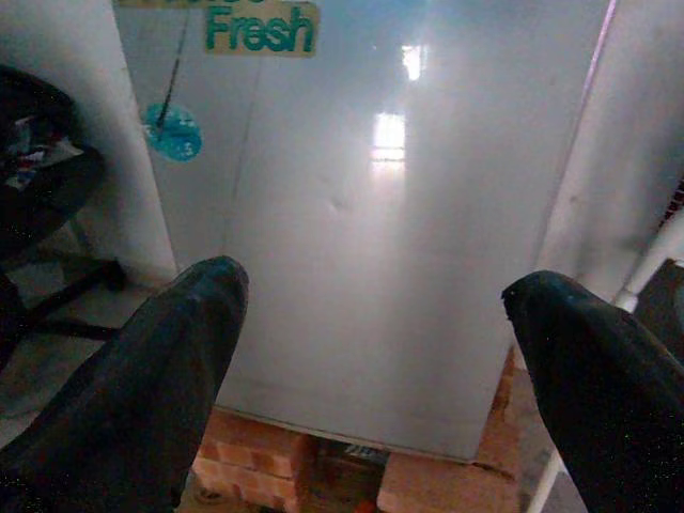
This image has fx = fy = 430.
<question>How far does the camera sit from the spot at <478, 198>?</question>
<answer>~41.7 centimetres</answer>
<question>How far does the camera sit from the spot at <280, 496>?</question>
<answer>~75.7 centimetres</answer>
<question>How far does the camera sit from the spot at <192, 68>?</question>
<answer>~42.0 centimetres</answer>
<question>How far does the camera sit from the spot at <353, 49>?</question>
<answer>~37.1 centimetres</answer>
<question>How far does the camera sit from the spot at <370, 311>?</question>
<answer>~52.5 centimetres</answer>
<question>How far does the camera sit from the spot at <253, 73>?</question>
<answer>~40.5 centimetres</answer>
